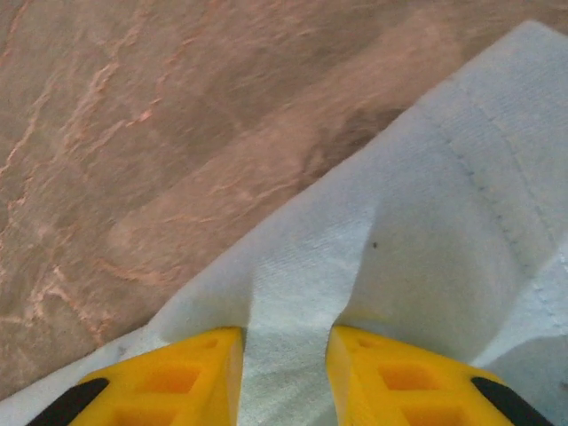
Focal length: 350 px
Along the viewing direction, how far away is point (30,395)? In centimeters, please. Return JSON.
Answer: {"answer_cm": 11.9}
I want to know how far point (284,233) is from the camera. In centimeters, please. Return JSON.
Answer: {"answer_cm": 8.5}
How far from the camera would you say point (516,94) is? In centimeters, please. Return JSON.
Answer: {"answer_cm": 7.1}
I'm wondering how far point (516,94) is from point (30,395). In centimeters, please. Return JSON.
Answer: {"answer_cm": 16.9}
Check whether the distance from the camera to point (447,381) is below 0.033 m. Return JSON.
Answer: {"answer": false}
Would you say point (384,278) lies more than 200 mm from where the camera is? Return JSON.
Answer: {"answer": false}
